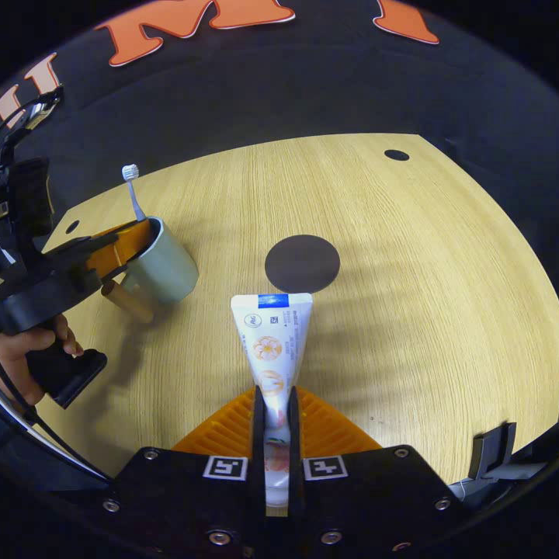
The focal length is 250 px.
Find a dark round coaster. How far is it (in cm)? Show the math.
Pixel: (303, 257)
Edge pixels: (265, 263), (339, 263)
Size in the image = 339 - 265 = 74 px
True size: about 8.6 cm
Distance from the camera = focal length * true size / size in the image = 250 * 8.6 / 74 = 29.1 cm
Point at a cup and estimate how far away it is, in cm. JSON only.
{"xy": [161, 270], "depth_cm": 24.2}
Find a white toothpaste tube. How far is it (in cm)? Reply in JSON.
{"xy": [272, 315], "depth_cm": 11.6}
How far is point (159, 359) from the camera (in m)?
0.244
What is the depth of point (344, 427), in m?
0.092
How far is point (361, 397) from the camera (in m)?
0.191
